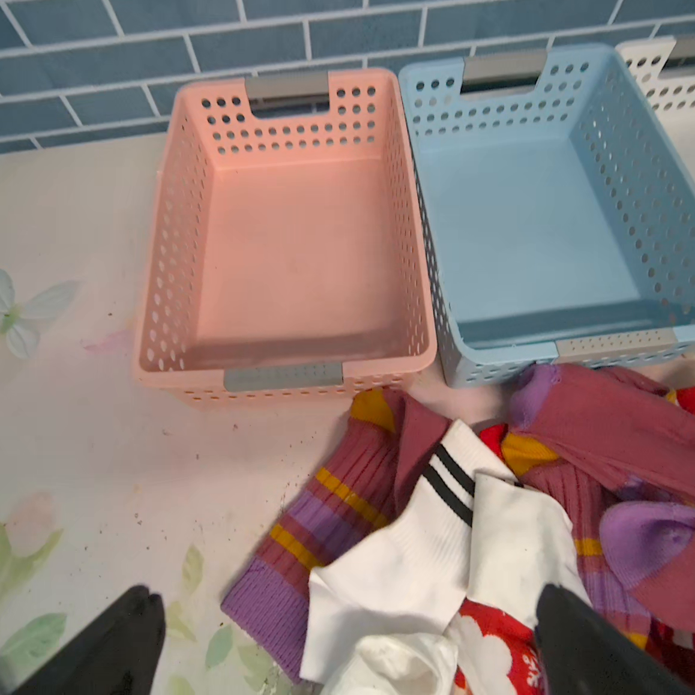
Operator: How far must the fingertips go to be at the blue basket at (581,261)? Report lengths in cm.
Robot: About 39.1 centimeters.
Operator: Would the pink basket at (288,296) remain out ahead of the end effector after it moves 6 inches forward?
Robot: Yes.
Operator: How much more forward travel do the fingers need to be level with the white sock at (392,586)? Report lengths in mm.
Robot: Roughly 115 millimeters ahead of the tips.
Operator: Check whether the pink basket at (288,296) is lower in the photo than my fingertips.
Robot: No.
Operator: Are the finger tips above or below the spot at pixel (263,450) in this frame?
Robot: The finger tips appear below the spot at pixel (263,450) in the frame.
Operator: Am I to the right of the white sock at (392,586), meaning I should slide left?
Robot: No.
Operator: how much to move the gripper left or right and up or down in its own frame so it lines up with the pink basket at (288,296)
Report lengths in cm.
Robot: You'd move 5.9 centimeters left and 3.6 centimeters down.
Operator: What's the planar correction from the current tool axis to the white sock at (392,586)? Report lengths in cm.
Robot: The gripper should go 2.8 centimeters right and 16.1 centimeters down.
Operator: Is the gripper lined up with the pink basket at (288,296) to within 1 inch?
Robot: No.
